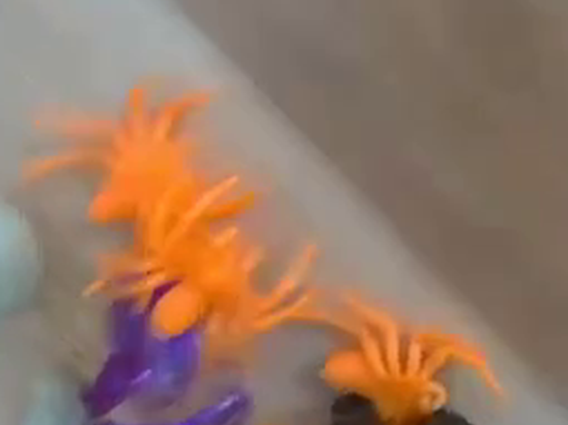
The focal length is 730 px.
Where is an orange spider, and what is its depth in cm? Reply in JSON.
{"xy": [194, 254], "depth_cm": 10.5}
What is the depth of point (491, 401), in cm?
11.0
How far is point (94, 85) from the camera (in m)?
0.101
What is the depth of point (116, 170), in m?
0.104
